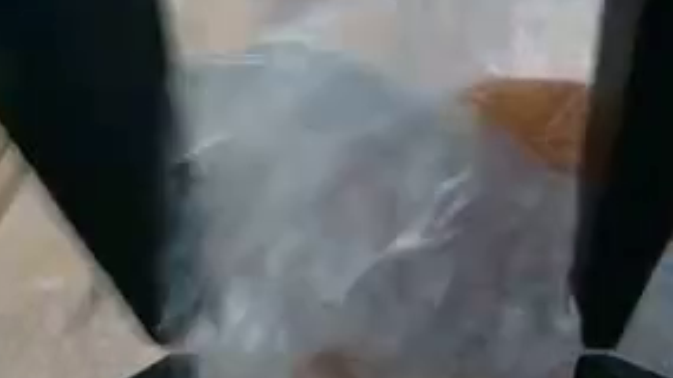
[request] Estimate, in the real 3D scene, the distance from pixel (648, 194) to pixel (123, 31). A rough figure will do.
[reply] roughly 56 mm
[request] Can you tell me whether pixel (36, 339) or pixel (648, 194) is closer to the camera?
[reply] pixel (648, 194)
[request] Compute the norm of the vector from pixel (72, 294) to pixel (608, 355). A rough figure will do.
[reply] roughly 168 mm
[request] What's the distance from my viewpoint to pixel (53, 357)? A rough figure will do.
[reply] roughly 211 mm
[request] Pixel (123, 31) or pixel (608, 355), farther from camera?
[reply] pixel (608, 355)
[request] quick check: pixel (72, 294) or pixel (619, 209) closer to cam?
[reply] pixel (619, 209)
